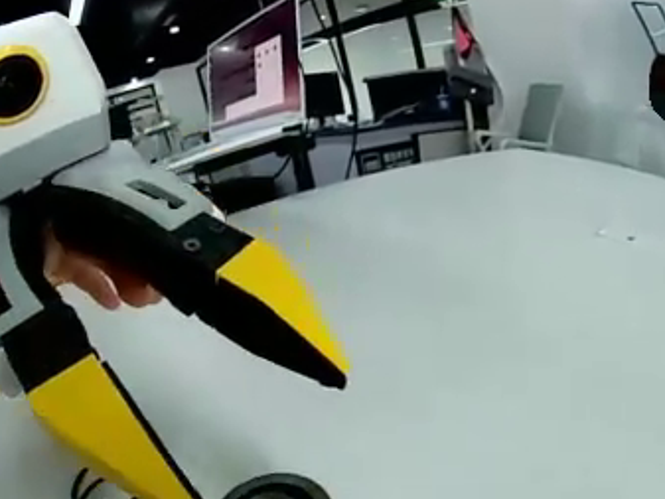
Input: Tell me the distance between the camera and the point at x=32, y=184. Use millimetres. A rough figure will do.
Output: roughly 122 mm
Input: Tell me by how much the point at x=379, y=208 is farther from the camera than the point at x=322, y=277. Use millimetres. A rough figure will do.
Output: roughly 184 mm
Input: How far does the point at x=216, y=64 lie from the point of view of this shot? Use millimetres. A rough figure will do.
Output: roughly 812 mm
Input: How far back from the lens is the point at x=602, y=263? Use millimetres. A rough figure will do.
Output: roughly 309 mm
Input: i need the depth for the point at x=72, y=182
Use millimetres. A rough figure will do.
Output: roughly 130 mm
Input: Give me the depth of the point at x=2, y=196. Use millimetres. A rough figure will do.
Output: roughly 112 mm
